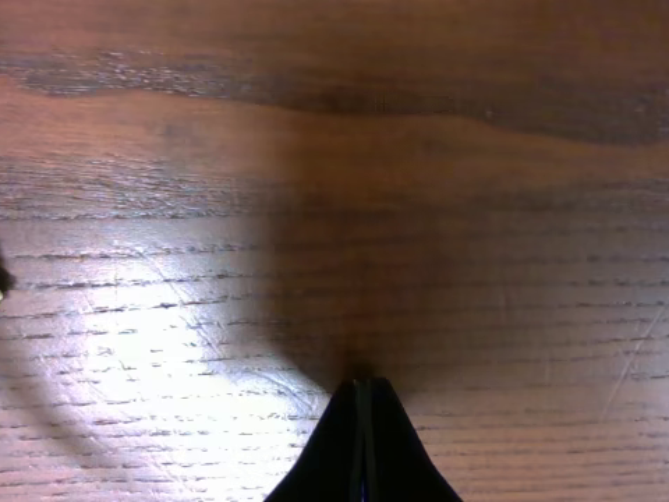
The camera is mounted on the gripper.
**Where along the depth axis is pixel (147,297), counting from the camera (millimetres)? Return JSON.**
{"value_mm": 88}

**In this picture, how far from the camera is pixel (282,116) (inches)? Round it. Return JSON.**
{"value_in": 3}

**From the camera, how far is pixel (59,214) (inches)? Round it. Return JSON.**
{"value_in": 3}

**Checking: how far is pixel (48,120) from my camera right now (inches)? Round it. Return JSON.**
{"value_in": 3}

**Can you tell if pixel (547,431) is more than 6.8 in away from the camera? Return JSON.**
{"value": false}

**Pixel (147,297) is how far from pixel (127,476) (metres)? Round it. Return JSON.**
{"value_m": 0.04}

